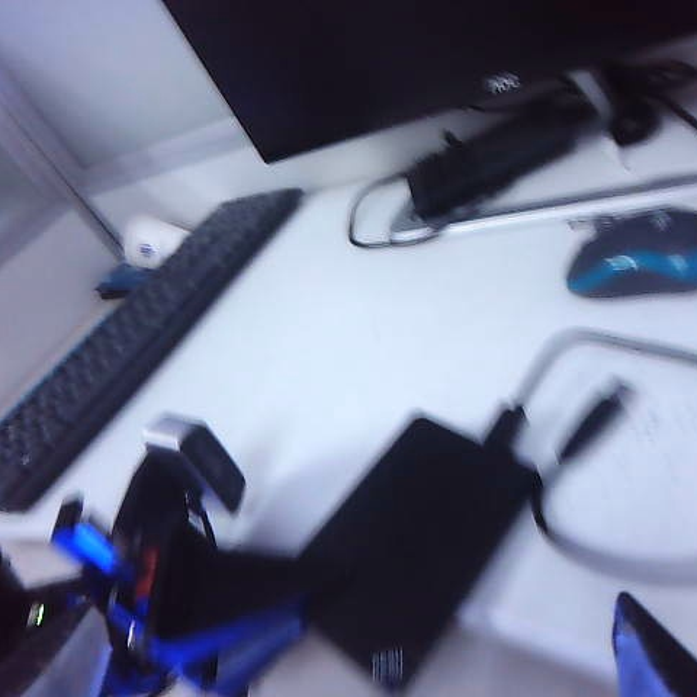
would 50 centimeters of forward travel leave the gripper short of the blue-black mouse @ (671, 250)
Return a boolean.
false
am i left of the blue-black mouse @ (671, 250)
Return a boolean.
true
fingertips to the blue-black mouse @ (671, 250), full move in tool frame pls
right 14.0 centimeters, down 6.4 centimeters, forward 28.0 centimeters
